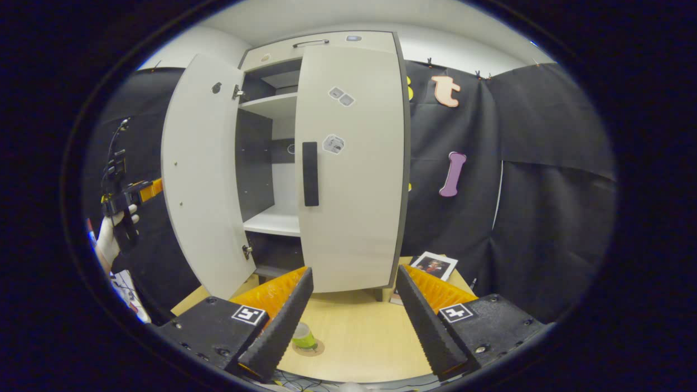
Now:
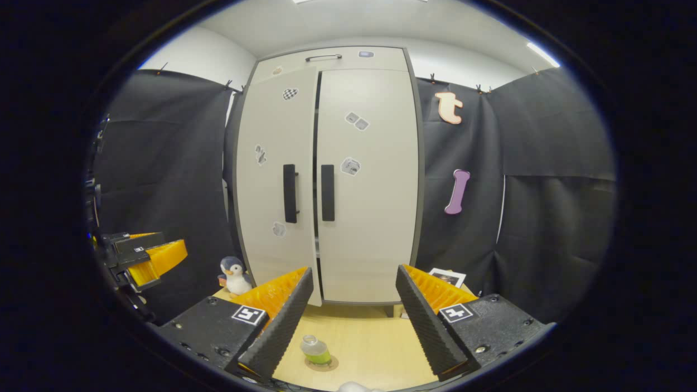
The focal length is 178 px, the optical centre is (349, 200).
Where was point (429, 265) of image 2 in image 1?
[420, 248]
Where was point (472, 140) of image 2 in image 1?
[469, 124]
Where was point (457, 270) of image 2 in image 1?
[449, 255]
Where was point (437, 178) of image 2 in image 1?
[432, 160]
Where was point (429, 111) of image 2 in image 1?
[424, 94]
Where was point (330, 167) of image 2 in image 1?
[313, 144]
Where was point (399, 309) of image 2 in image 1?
[389, 293]
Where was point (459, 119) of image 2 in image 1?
[456, 102]
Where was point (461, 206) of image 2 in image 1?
[457, 189]
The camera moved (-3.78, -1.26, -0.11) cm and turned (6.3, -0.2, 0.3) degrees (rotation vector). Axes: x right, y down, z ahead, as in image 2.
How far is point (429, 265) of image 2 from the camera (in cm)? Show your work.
In image 1: (420, 248)
Lens distortion: too large to triangulate
Estimated depth ≈ 101.1 cm
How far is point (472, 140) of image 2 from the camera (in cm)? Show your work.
In image 1: (469, 124)
Lens distortion: too large to triangulate
Estimated depth ≈ 85.9 cm
